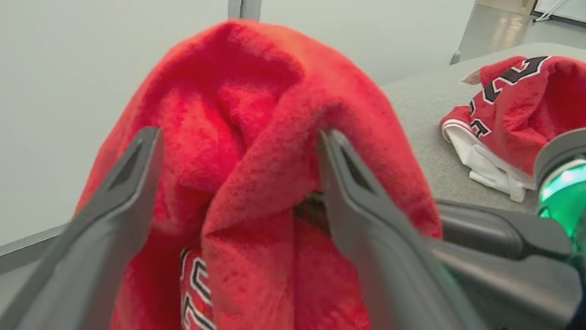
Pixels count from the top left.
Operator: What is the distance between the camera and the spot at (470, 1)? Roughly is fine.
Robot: Its depth is about 132 cm.
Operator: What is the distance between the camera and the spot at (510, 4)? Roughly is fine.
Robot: Its depth is about 421 cm.
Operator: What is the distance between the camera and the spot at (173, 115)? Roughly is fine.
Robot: Its depth is about 11 cm.
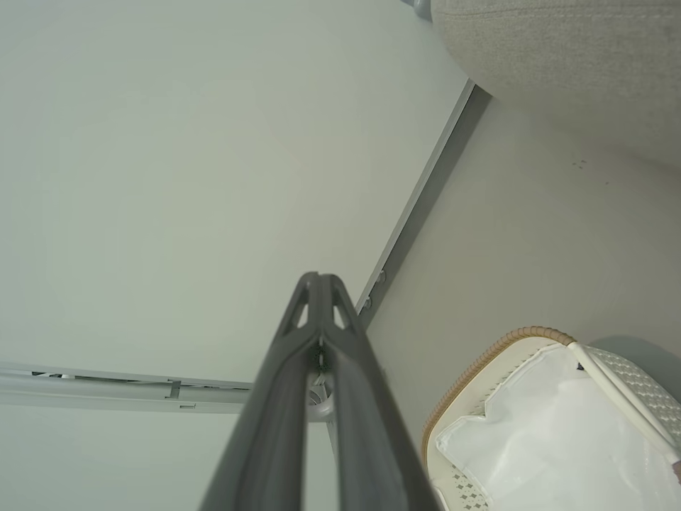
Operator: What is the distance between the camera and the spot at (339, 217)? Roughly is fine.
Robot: Its depth is about 75 cm.
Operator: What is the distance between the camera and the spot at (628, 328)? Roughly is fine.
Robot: Its depth is about 43 cm.
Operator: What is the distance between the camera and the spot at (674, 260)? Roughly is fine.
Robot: Its depth is about 40 cm.
